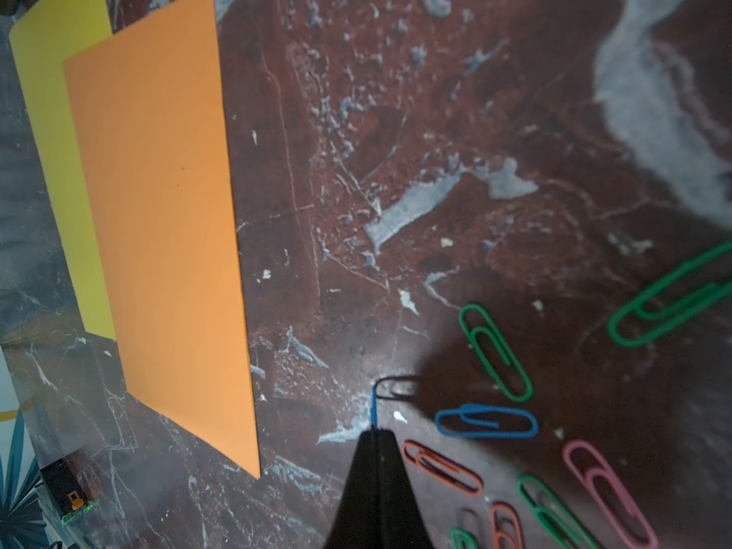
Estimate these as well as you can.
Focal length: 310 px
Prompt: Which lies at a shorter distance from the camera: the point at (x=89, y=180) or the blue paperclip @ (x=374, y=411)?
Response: blue paperclip @ (x=374, y=411)

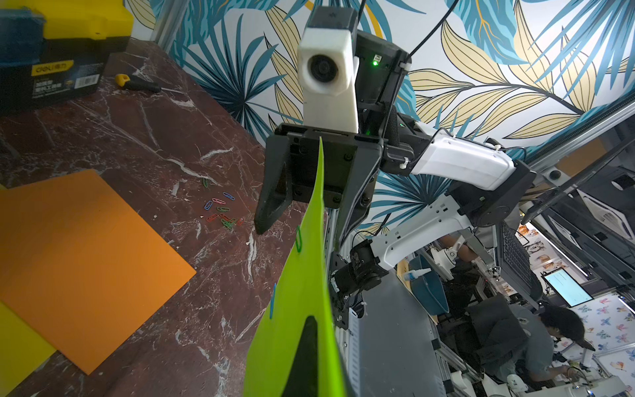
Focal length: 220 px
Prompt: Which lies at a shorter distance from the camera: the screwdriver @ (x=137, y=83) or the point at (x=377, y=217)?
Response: screwdriver @ (x=137, y=83)

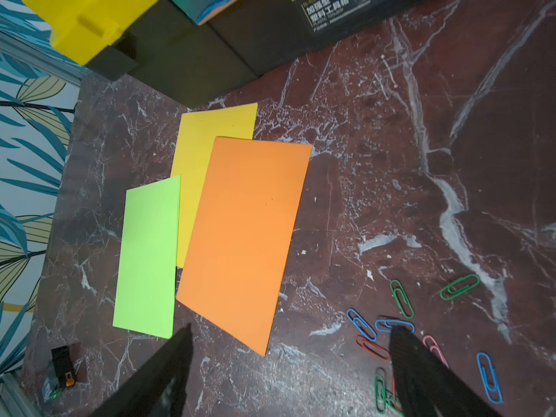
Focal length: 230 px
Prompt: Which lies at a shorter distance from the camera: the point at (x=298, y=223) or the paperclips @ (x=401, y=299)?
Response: paperclips @ (x=401, y=299)

